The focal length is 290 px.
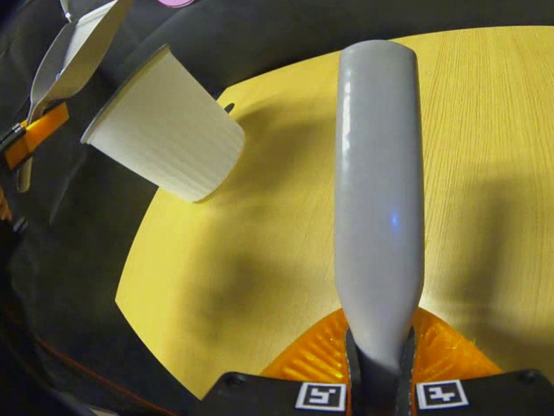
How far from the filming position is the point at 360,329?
9.5cm

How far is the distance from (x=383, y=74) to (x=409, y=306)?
0.319ft

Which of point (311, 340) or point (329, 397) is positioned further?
point (311, 340)

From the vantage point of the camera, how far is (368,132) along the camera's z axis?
3.71 inches

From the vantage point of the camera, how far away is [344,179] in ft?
0.321

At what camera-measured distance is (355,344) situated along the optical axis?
9.7 cm

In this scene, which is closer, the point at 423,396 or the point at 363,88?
the point at 423,396

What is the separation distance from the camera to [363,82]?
9.6 centimetres

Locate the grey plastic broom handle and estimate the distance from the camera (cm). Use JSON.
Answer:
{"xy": [379, 185], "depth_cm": 9.2}

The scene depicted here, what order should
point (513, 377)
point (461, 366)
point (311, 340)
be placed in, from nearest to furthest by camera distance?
point (513, 377)
point (461, 366)
point (311, 340)

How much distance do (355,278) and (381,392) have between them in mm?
57

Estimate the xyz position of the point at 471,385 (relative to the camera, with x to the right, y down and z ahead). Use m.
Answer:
(0.048, 0.057, 0.052)

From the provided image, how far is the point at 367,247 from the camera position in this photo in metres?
0.093

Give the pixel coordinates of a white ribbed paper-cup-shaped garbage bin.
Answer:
(167, 127)

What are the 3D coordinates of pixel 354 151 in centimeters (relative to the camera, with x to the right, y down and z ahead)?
(2.6, -2.2, 9.6)

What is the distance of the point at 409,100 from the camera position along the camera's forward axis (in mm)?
92

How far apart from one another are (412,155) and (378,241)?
3.6 cm

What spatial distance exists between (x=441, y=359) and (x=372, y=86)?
11.6cm

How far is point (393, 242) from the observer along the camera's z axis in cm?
8.9
